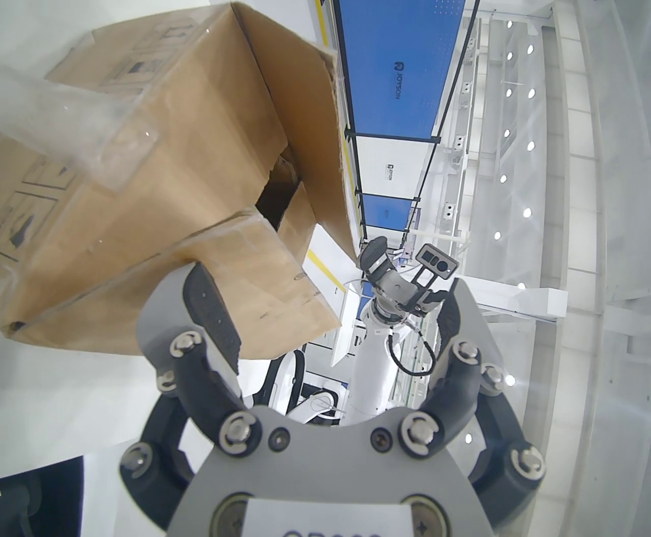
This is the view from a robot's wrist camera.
**What is the distance between the camera and the spot at pixel (380, 240)? Report lengths in centimeters. Leave out the unit.**
35.3

**Which is the far one, the spot at pixel (179, 276) or the spot at pixel (529, 99)?**
spot at pixel (529, 99)

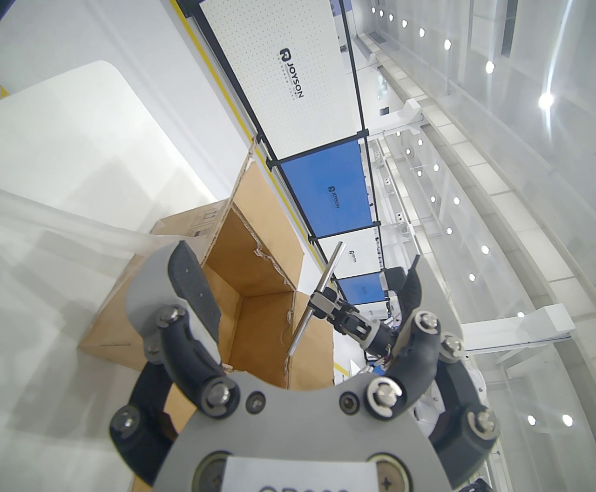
**What is the distance between the camera and the spot at pixel (314, 136)? Report lengths in centimeters. Leave out the unit.**
237.8

**Which is the far one, the spot at pixel (503, 127) or the spot at pixel (131, 169)?**
spot at pixel (503, 127)

